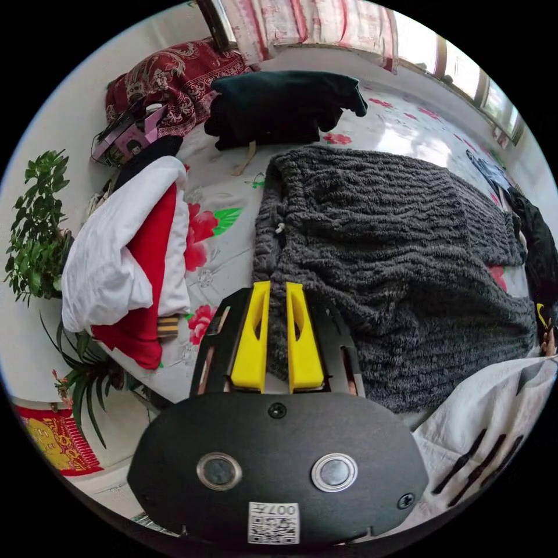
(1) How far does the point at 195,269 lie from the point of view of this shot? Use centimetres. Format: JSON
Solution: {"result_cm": 34.2}
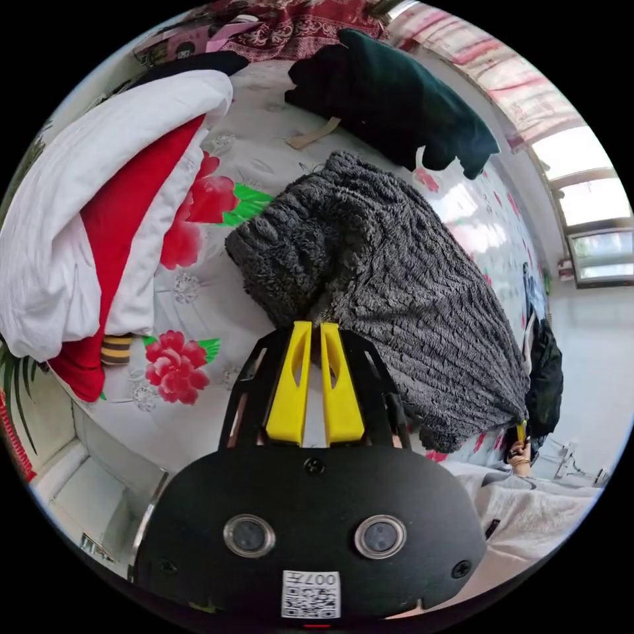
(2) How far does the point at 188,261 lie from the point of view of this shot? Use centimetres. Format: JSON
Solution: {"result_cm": 20.8}
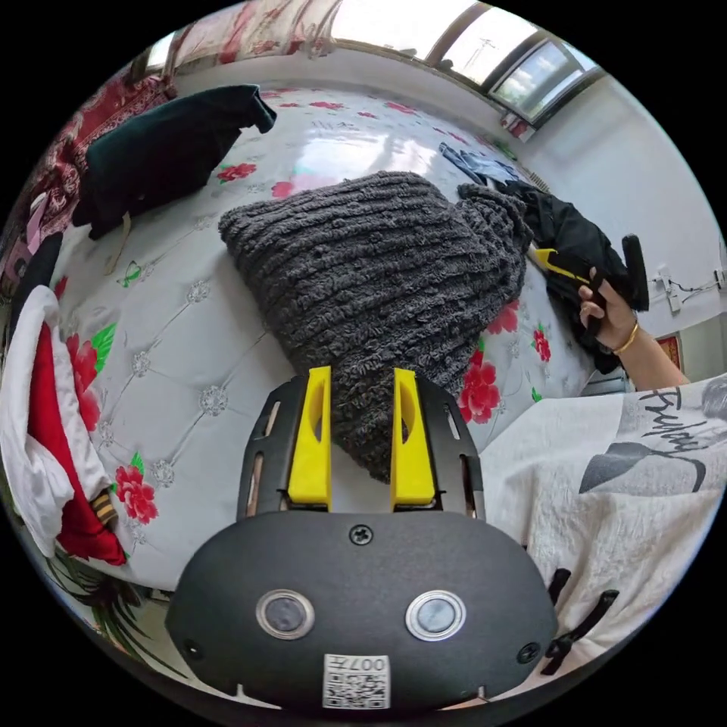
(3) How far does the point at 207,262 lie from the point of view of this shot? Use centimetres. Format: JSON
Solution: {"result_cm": 27.2}
